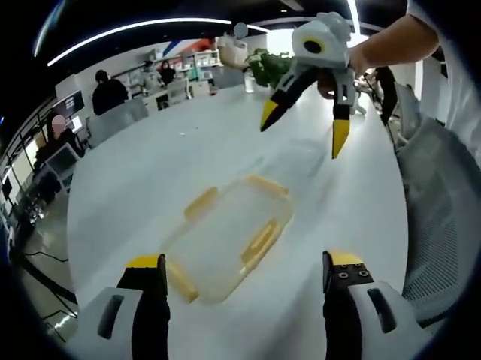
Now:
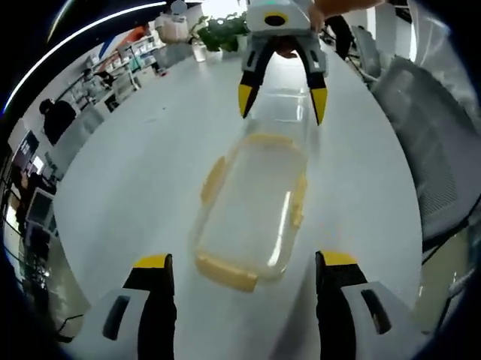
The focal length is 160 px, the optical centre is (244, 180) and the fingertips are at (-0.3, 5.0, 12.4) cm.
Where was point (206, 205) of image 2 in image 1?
[187, 222]
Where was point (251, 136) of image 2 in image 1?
[251, 176]
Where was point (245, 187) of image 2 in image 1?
[224, 218]
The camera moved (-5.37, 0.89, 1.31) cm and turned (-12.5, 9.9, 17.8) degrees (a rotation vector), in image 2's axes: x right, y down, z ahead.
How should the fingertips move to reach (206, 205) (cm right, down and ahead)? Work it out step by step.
Match in image 1: (187, 222)
Lens distortion: small
With the camera's turn undone = (187, 222) rotated by (12.5, -9.9, -17.8) degrees = (168, 208)
Parallax in x = 168 - 206 = -38 px
Pixels from centre = 168 - 244 = -76 px
Depth = (focal length * move right - pixels from centre * move ahead) / parallax = (160 * (-5.37) - (-76) * 1.31) / (-38) = (-859.2 - (-99.56)) / (-38) = -759.64 / (-38) = 20.0 cm
Right of the camera ≈ -4.9 cm
Down from the camera ≈ 3.2 cm
Offset = (right, down, depth) - fingertips = (-4.9, 3.2, 20.0) - (-0.3, 5.0, 12.4) = (-4.6, -1.8, 7.6) cm
Would the fingertips close on that exact spot? no
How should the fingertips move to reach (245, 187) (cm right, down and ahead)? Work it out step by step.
Match in image 1: (224, 218)
Lens distortion: small
With the camera's turn undone = (224, 218) rotated by (12.5, -9.9, -17.8) degrees = (204, 192)
Parallax in x = 204 - 245 = -41 px
Pixels from centre = 204 - 244 = -40 px
Depth = (focal length * move right - pixels from centre * move ahead) / parallax = (160 * (-5.37) - (-40) * 1.31) / (-41) = (-859.2 - (-52.4)) / (-41) = -806.8 / (-41) = 19.7 cm
Right of the camera = (x - centre x) * depth / focal length = (245 - 244) * 19.7 / 160 = 0.1 cm
Down from the camera = (y - centre y) * depth / focal length = (187 - 180) * 19.7 / 160 = 0.9 cm
Offset = (right, down, depth) - fingertips = (0.1, 0.9, 19.7) - (-0.3, 5.0, 12.4) = (0.4, -4.1, 7.3) cm
Would the fingertips close on that exact spot? no
